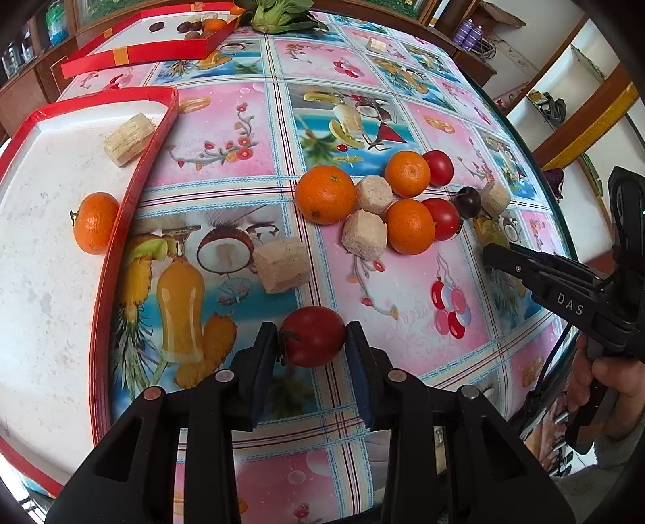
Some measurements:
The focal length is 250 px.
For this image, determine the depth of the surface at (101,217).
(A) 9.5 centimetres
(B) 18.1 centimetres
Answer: (A) 9.5 centimetres
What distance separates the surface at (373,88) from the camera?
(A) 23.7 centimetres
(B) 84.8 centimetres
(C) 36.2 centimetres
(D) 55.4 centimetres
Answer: (A) 23.7 centimetres
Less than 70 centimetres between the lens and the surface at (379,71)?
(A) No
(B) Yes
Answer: (B) Yes
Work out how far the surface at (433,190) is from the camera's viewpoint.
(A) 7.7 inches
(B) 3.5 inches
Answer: (A) 7.7 inches
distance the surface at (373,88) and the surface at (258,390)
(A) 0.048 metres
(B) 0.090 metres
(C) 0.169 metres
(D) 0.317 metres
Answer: (D) 0.317 metres
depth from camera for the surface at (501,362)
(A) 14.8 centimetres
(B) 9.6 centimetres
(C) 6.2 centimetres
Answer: (A) 14.8 centimetres
